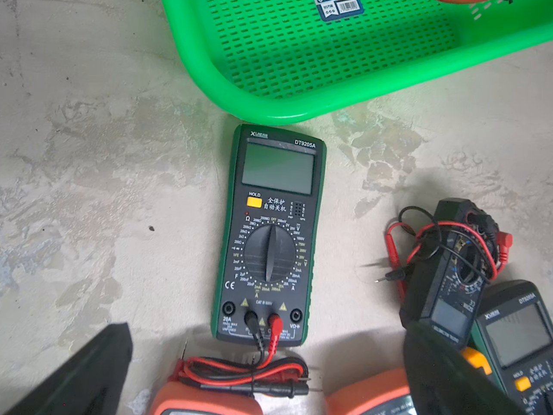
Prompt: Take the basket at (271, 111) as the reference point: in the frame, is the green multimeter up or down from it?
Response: down

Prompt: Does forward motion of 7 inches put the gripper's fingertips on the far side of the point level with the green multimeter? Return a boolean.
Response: true

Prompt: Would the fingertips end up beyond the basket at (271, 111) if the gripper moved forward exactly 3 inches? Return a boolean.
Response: false

